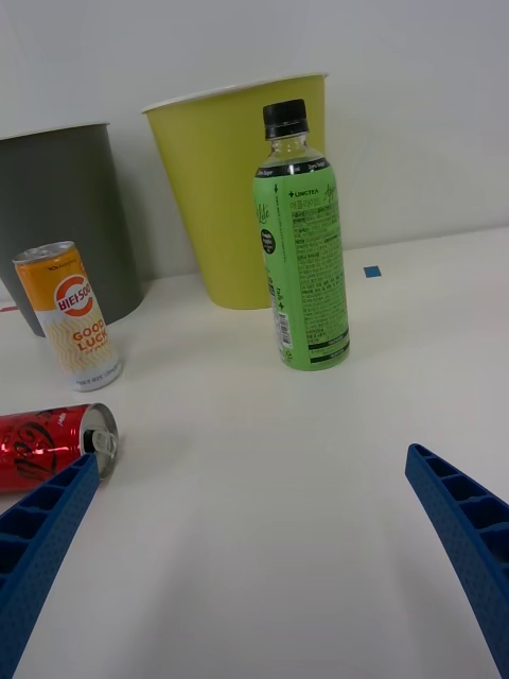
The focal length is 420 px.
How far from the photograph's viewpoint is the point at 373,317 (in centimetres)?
42.9

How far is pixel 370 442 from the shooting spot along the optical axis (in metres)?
0.276

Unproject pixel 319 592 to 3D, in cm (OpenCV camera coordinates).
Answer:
(3.2, 12.0, 19.7)

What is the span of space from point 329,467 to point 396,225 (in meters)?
0.460

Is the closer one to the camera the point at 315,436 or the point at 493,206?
the point at 315,436

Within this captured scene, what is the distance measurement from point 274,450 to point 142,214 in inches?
18.40

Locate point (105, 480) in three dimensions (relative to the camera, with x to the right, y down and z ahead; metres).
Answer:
(-0.103, 0.098, 0.289)

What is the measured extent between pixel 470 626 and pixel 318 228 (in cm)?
24.4

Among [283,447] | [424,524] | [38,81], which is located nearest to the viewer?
[424,524]

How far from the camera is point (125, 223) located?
21.90 inches

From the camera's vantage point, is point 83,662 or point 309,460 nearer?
point 83,662

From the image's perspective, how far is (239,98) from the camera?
37.6 cm

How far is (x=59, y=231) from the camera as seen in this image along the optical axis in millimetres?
470

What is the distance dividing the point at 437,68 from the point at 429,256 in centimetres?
23.0

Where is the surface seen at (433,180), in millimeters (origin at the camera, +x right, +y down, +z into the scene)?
(253, -224, 580)

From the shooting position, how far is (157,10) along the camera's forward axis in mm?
498

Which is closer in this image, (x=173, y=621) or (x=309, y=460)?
(x=173, y=621)

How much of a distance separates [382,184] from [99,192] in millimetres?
380

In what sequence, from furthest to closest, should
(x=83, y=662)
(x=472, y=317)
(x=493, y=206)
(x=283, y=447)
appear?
(x=493, y=206)
(x=472, y=317)
(x=283, y=447)
(x=83, y=662)

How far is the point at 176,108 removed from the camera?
39.1 cm

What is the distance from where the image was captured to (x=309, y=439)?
289 mm

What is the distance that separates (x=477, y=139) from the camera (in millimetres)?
551

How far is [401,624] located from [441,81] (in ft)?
1.941
